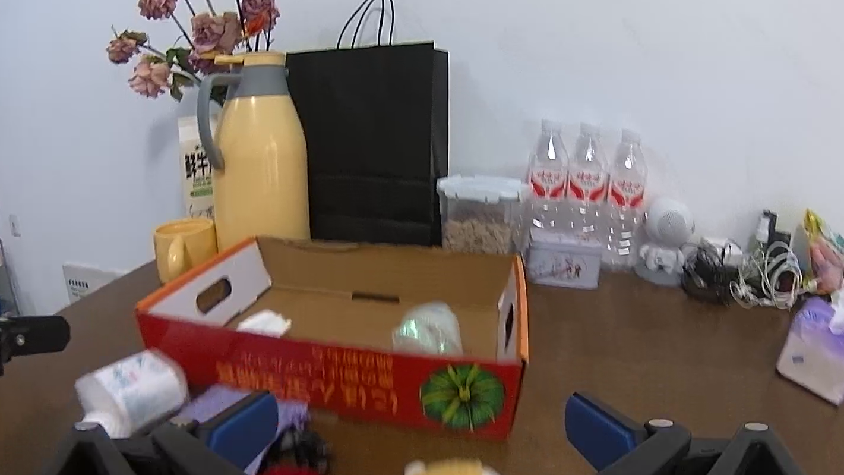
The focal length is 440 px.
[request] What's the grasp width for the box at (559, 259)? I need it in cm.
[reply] 7.5 cm
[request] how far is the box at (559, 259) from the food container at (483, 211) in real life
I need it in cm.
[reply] 12.5 cm
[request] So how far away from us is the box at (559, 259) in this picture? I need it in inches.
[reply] 23.4 in
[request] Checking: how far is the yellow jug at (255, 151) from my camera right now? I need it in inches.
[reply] 20.7 in
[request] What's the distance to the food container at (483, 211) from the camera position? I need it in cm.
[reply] 59.7 cm
